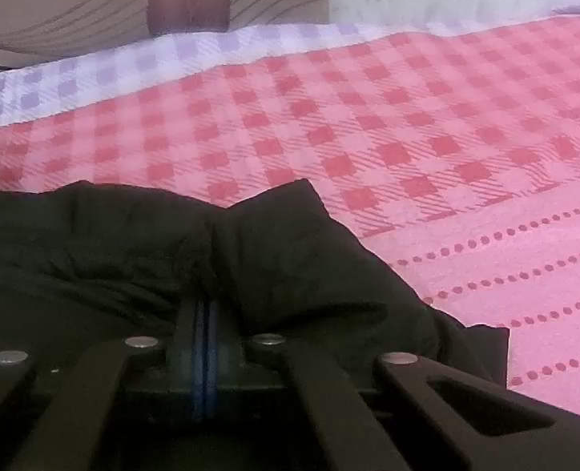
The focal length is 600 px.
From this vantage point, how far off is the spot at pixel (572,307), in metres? Approx. 0.167 metres
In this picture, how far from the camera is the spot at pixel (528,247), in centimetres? Approx. 19.0 centimetres
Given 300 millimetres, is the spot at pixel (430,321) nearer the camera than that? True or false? True
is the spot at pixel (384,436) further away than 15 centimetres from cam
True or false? False
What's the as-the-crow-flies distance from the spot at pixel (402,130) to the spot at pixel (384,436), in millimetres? Approx. 202 millimetres
